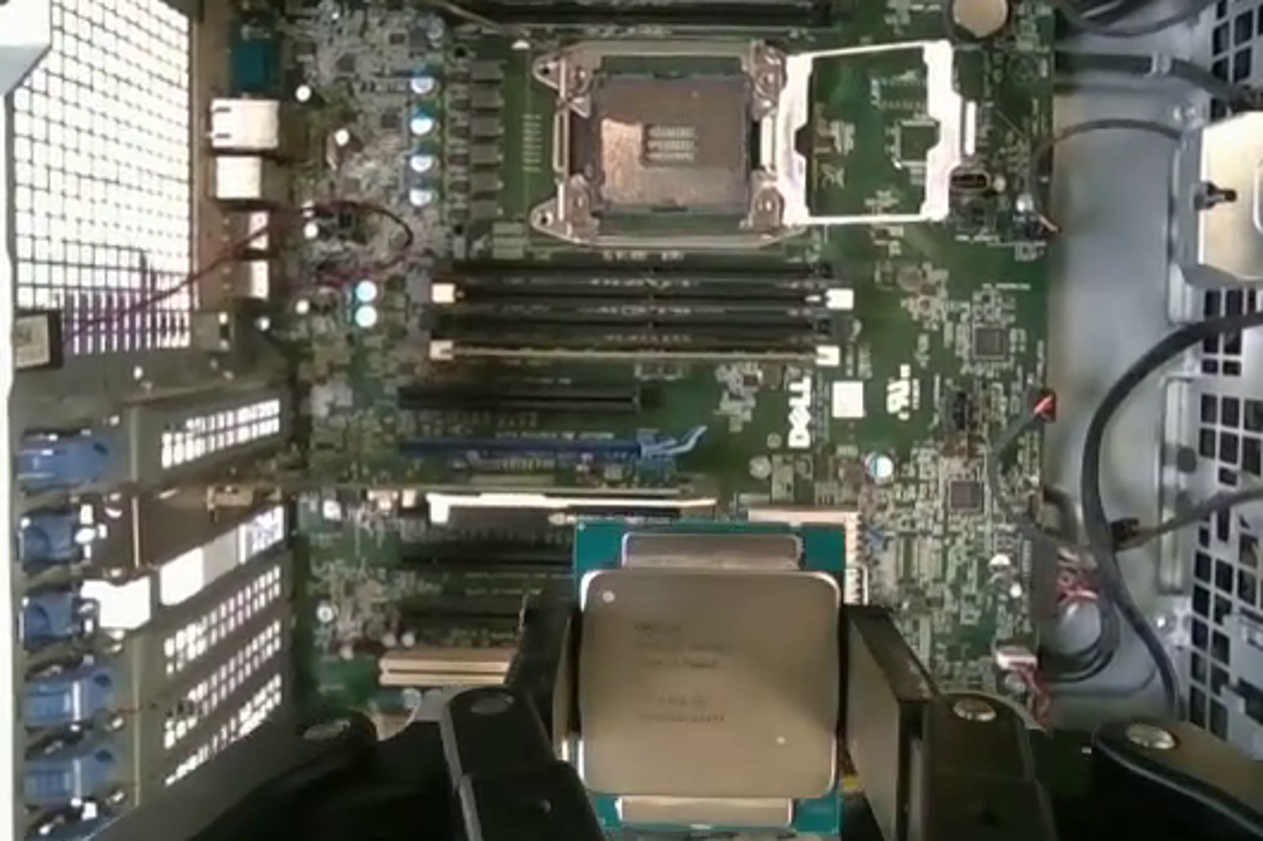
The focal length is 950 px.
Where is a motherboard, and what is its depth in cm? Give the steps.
Pixel: (668, 234)
Opposite edges: (290, 309), (1045, 300)
Size in pixels = √((1045 − 290)² + (309 − 300)²) = 755 px
Actual size ≈ 28.3 cm
Distance from the camera = focal length × actual size ÷ size in pixels = 950 × 28.3 ÷ 755 = 35.6 cm
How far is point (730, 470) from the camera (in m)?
0.360
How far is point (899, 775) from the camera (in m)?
0.118
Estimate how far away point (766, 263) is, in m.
0.356
